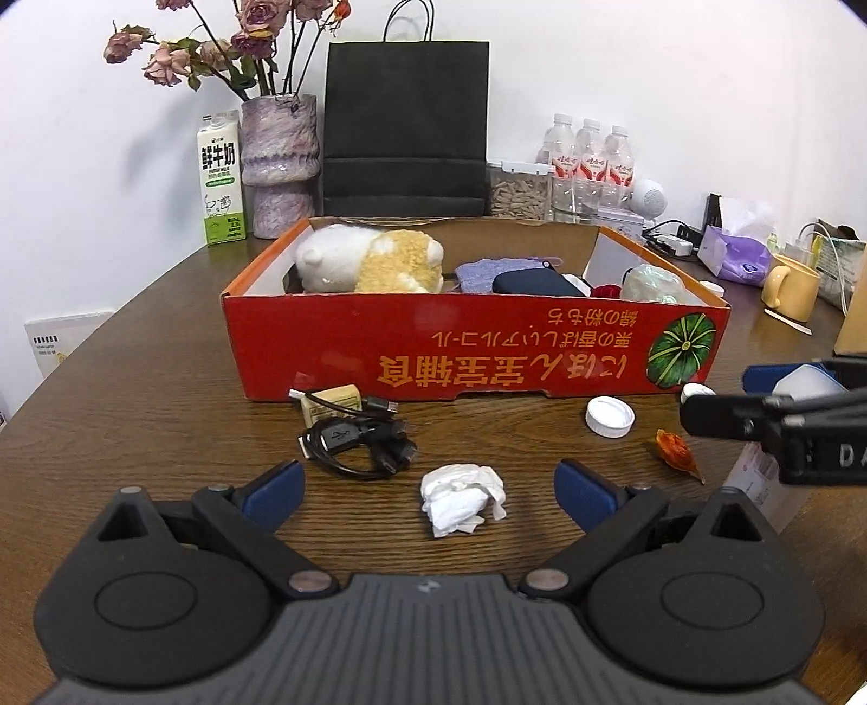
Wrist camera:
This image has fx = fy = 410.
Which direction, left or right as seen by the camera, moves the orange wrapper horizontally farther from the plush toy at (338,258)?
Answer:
right
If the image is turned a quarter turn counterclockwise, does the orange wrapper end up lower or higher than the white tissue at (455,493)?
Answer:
higher
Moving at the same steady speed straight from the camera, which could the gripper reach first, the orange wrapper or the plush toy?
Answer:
the orange wrapper
